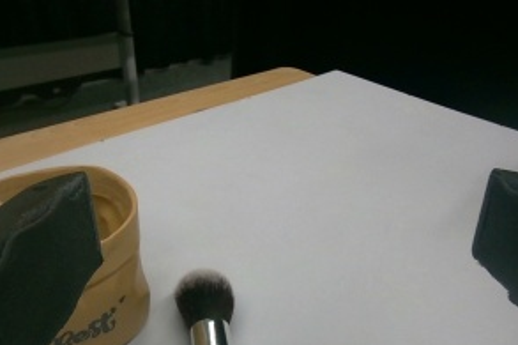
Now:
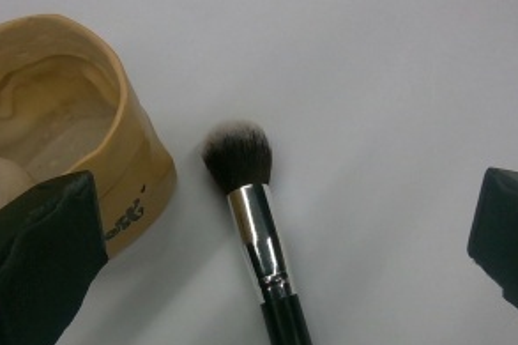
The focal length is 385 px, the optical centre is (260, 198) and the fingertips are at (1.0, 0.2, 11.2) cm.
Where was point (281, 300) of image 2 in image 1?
out of view
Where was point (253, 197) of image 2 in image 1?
[214, 330]
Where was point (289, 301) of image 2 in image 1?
out of view
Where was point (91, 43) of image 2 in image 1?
[118, 184]
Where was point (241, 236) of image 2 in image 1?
out of view
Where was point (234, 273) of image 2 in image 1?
out of view
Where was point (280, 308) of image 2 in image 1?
out of view
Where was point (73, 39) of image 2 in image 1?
[104, 183]
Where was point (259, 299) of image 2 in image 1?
out of view
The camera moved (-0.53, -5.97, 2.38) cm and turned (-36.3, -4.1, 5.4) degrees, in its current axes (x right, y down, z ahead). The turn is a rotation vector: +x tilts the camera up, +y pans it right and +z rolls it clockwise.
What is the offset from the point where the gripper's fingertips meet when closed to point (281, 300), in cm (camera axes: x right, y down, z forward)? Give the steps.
Match in image 1: out of view, so can't triangulate
Depth by eye ≈ 16.1 cm
Right of the camera = (x - centre x) * depth / focal length = (281 - 260) * 16.1 / 385 = 0.9 cm
Down from the camera = (y - centre y) * depth / focal length = (300 - 198) * 16.1 / 385 = 4.3 cm
From the fingertips = (right, down, depth) - fingertips = (0.9, 4.3, 16.1) - (1.0, 0.2, 11.2) = (-0.1, 4.1, 4.9) cm
Between the fingers? no
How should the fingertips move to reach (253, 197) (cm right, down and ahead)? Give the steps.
Match in image 1: (214, 330)
Lens distortion: small
With the camera's turn undone = (214, 330) rotated by (36.3, 4.1, -5.4) degrees = (244, 80)
Shift in y = 80 - 197 = -117 px
Pixels from centre = 80 - 198 = -118 px
Depth = (focal length * move down - pixels from centre * move ahead) / shift = (385 * (-5.97) - (-118) * 2.38) / (-117) = (-2298.45 - (-280.84)) / (-117) = -2017.61 / (-117) = 17.2 cm
Right of the camera = (x - centre x) * depth / focal length = (253 - 260) * 17.2 / 385 = -0.3 cm
Down from the camera = (y - centre y) * depth / focal length = (197 - 198) * 17.2 / 385 = 0.0 cm
From the fingertips = (right, down, depth) - fingertips = (-0.3, 0.0, 17.2) - (1.0, 0.2, 11.2) = (-1.3, -0.2, 6.0) cm
Between the fingers? no
